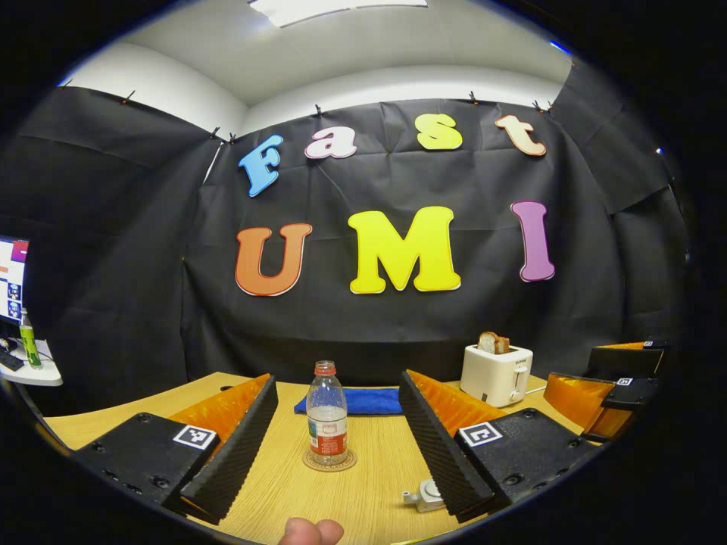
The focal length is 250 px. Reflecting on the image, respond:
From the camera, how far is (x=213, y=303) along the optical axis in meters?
0.740

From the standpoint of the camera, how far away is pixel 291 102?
1.259 m

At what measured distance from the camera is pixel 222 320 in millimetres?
727

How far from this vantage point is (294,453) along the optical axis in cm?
28.0

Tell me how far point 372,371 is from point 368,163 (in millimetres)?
801

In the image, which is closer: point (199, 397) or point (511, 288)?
point (199, 397)

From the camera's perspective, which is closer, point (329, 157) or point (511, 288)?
point (511, 288)

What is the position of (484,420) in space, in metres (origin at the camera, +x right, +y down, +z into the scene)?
(0.057, 0.074, 0.079)

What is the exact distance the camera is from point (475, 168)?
29.22 inches

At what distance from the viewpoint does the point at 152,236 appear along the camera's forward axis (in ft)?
2.094

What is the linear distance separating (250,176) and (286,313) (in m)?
0.740

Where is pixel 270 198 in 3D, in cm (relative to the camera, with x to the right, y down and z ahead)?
(-36.5, -33.9, 87.6)

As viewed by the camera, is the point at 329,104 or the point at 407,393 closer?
the point at 407,393

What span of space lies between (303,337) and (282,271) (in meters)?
0.254

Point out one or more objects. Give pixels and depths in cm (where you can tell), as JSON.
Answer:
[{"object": "folded blue towel", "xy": [362, 400], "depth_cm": 51.4}, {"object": "white toaster", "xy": [496, 375], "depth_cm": 43.2}, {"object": "round coaster", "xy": [338, 467]}]

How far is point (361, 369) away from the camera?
2.147 ft

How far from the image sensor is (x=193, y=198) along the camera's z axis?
0.849 metres

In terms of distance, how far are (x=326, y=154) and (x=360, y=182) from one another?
236mm
